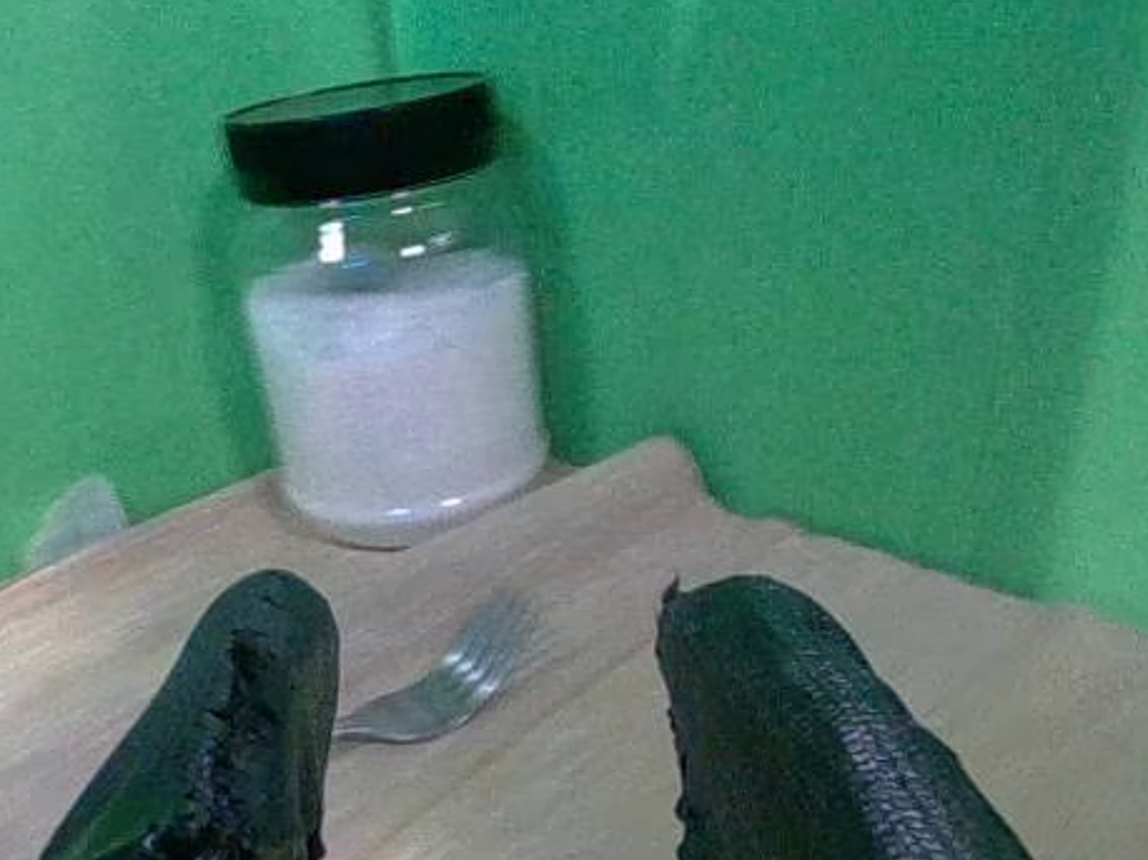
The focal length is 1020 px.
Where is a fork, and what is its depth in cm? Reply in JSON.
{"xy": [485, 660], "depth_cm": 31.5}
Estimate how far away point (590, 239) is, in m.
0.383
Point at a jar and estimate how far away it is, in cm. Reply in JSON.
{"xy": [377, 246], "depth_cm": 34.6}
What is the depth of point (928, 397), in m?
0.309
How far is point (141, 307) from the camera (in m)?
0.404
